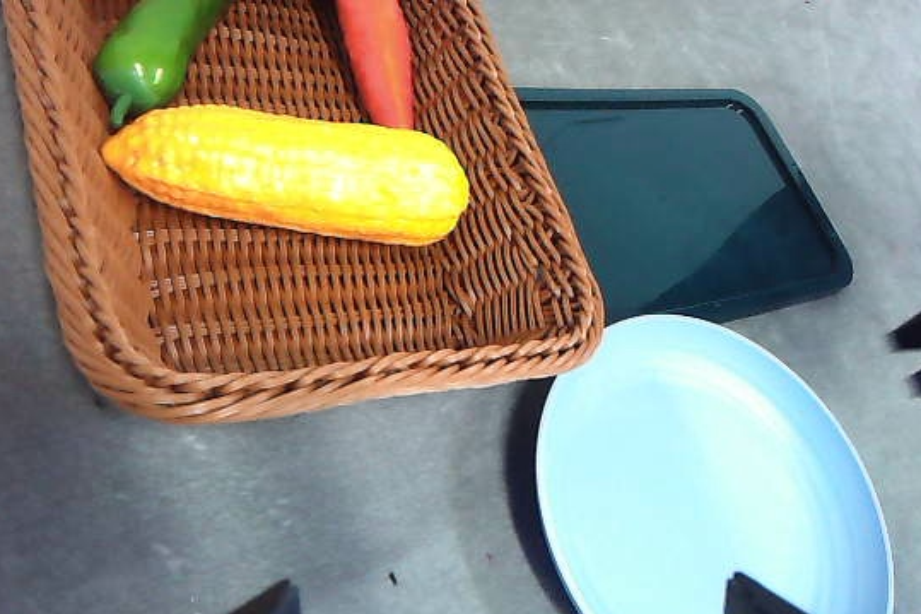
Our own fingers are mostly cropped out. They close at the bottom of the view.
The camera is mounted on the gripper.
Q1. Which ways, and how much each, should the gripper shift so its fingertips land on the corn, in cm? Round it.
A1. Go 9 cm to the left, 5 cm up and 21 cm forward.

Q2. Find the left/right offset of the empty plate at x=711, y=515 relative to the tips of the gripper. Answer in cm. Round it.
A2. From here, 10 cm to the right.

Q3. how far forward along the gripper's axis is the empty plate relative to the finger tips
Answer in cm. Round it.
A3. Roughly 24 cm.

